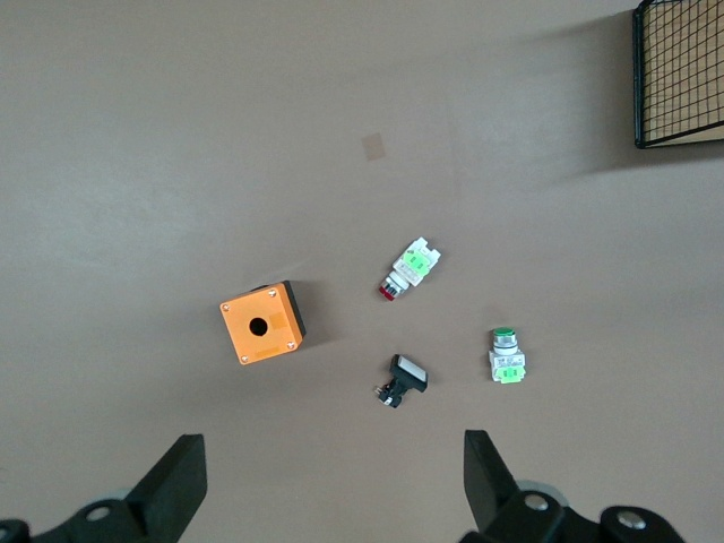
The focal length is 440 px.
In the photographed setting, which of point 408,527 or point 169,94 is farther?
point 408,527

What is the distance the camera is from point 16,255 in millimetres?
568

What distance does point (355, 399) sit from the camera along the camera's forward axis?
578 mm

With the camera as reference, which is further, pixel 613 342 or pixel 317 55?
pixel 613 342

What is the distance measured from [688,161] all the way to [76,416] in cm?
85.4

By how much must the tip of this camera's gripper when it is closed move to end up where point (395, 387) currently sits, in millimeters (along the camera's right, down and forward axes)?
(48, 79, 393)

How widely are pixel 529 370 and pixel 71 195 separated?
24.70 inches

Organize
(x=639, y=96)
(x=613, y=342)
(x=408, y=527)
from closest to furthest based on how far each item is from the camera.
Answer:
(x=639, y=96), (x=613, y=342), (x=408, y=527)

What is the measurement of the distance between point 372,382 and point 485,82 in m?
0.396

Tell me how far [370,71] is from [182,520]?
0.504m

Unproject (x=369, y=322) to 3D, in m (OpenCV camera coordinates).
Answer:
(0.005, 0.059, 0.562)

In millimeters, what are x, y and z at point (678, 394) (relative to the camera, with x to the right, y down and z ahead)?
(402, 152, 559)

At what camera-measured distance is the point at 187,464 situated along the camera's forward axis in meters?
0.135

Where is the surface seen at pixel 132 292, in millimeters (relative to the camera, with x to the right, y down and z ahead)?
(-304, 21, 569)

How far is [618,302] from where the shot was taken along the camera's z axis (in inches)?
21.47

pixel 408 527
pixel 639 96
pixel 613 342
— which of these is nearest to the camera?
pixel 639 96

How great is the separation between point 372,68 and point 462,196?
0.185 metres

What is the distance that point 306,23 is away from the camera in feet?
1.683

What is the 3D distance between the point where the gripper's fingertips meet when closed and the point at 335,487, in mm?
490

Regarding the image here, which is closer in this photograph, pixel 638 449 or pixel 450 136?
pixel 450 136

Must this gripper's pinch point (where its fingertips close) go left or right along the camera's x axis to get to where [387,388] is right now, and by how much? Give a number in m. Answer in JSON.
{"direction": "right", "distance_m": 0.038}

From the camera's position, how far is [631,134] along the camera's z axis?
1.694ft

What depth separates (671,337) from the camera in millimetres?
549

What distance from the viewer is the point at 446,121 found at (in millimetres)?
523

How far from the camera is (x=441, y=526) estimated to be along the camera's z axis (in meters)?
0.600

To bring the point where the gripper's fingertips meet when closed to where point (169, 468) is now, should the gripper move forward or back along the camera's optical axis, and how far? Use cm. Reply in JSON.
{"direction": "back", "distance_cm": 3.9}

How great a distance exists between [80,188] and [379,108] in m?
0.390
